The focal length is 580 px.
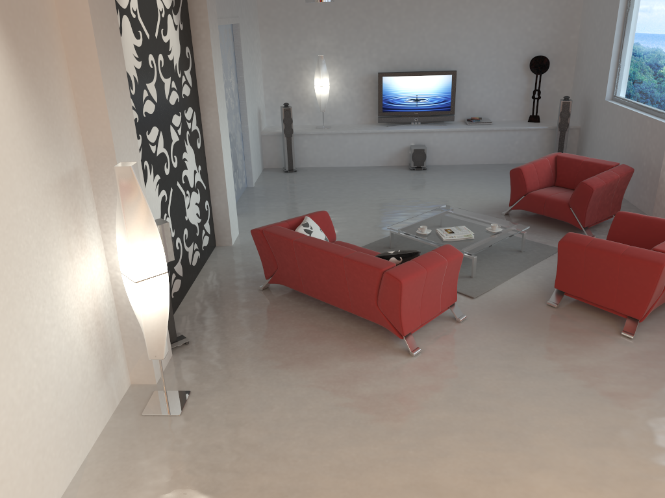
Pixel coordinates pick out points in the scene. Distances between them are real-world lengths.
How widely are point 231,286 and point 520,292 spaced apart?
290cm

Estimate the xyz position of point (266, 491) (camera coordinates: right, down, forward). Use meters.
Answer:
(-0.39, 1.43, 3.39)

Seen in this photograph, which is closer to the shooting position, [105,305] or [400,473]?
[400,473]

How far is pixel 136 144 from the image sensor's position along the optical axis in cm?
406

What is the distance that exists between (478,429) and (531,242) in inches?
137

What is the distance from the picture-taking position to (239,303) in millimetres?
5599

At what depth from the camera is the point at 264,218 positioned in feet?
25.8

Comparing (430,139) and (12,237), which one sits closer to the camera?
(12,237)

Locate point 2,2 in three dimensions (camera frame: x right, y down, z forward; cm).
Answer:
(-166, -124, 289)

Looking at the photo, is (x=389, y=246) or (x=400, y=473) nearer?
(x=400, y=473)

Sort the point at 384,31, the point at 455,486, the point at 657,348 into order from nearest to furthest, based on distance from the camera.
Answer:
the point at 455,486
the point at 657,348
the point at 384,31

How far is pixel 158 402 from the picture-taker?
4.19 meters

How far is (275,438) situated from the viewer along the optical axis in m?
3.81

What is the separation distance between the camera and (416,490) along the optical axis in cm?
336

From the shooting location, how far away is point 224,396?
4244mm

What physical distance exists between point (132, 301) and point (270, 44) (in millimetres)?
7479

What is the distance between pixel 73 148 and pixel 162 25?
83.5 inches

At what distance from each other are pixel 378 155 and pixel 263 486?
7.56m

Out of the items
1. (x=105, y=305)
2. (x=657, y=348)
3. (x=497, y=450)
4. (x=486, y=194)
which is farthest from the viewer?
(x=486, y=194)

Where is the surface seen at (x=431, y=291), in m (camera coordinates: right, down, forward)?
(0.83, 0.36, 4.81)

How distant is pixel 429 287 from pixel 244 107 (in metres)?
5.25

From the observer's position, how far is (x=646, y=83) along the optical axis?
307 inches

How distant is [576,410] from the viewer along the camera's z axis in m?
3.98
